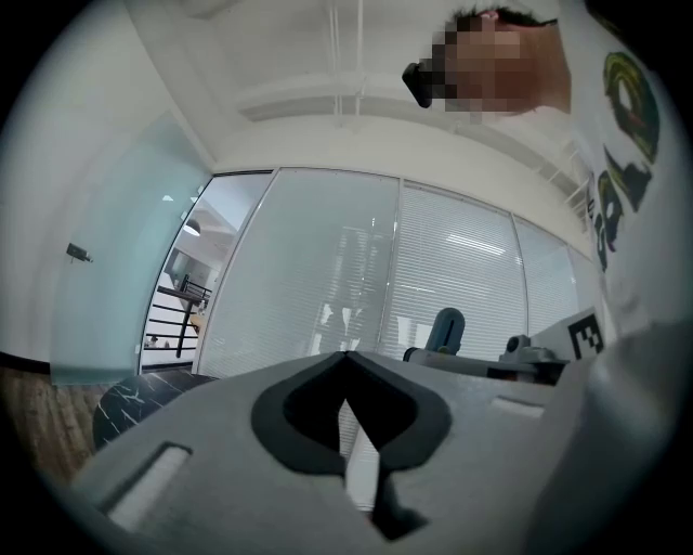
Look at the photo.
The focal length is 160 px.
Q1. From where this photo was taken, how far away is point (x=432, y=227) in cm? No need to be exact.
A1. Around 112cm.

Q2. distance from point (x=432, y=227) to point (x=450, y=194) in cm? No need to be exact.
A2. Roughly 47cm.

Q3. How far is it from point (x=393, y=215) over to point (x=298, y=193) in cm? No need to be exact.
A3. About 79cm.

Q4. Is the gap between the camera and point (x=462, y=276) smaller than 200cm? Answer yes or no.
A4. Yes

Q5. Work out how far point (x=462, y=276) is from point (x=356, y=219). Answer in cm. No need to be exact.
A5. I get 86cm.

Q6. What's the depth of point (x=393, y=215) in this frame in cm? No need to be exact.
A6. Somewhere near 115cm.

